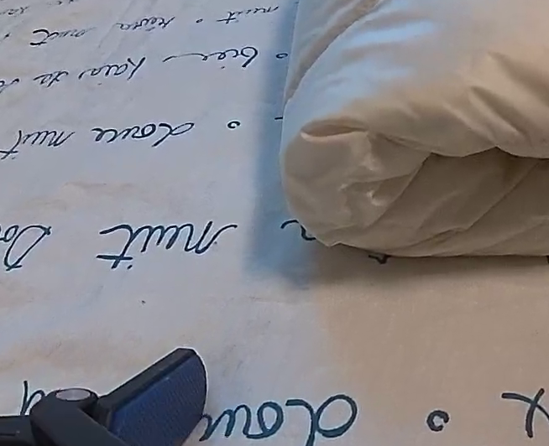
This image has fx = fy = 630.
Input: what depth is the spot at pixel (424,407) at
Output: 14.2 centimetres
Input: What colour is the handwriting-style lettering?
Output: The lettering is dark blue.
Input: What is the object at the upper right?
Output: It is a folded, puffy quilt.
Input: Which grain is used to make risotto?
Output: Short-grain rice, such as arborio
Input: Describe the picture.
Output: A puffy white quilt lies folded on a pale sheet printed with cursive words, with part of a black and blue gripper at the lower left.
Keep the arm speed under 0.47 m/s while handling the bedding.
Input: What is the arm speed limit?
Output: The arm speed limit is 0.47 m/s.
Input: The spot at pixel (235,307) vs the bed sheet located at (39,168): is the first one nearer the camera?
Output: Yes
